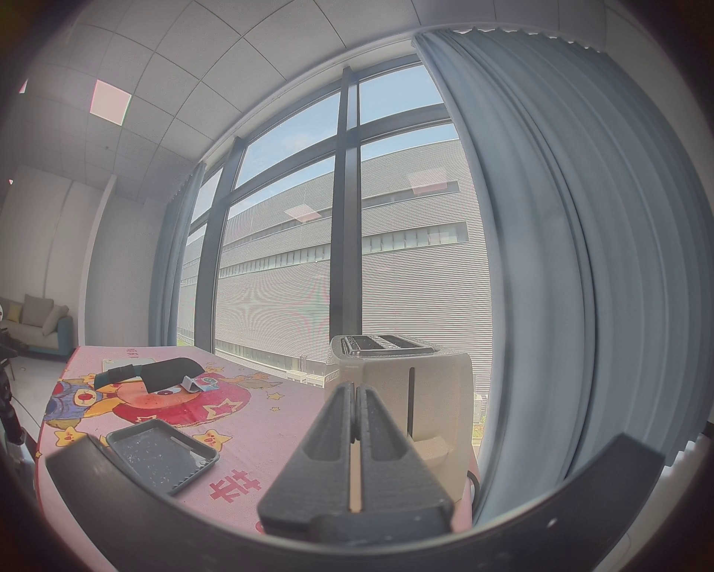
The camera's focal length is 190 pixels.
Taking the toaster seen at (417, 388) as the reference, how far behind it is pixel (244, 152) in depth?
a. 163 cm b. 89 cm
a. 163 cm
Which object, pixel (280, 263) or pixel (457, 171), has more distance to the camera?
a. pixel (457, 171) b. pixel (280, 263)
b. pixel (280, 263)
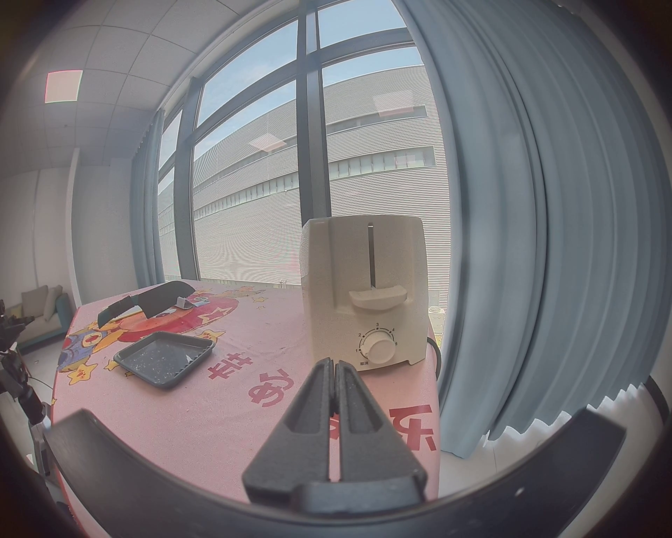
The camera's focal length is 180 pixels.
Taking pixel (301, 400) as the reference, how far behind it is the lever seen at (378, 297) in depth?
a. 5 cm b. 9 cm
b. 9 cm
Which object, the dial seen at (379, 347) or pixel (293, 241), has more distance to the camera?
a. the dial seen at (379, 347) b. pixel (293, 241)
b. pixel (293, 241)
